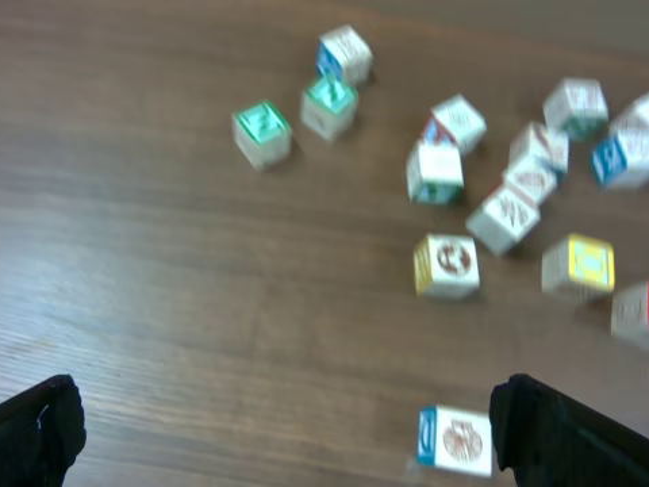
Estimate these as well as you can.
How far back from the lens is the spot at <437, 447>? Give it in centimetres. 23.3 centimetres
distance camera the spot at <342, 466>
Give it in centimetres. 25.0 centimetres
Who is nearer to the camera, the spot at <214, 230> or the spot at <127, 422>? The spot at <127, 422>
What's the distance from my viewpoint to the spot at <618, 118>? Give it in centimetres. 36.8 centimetres
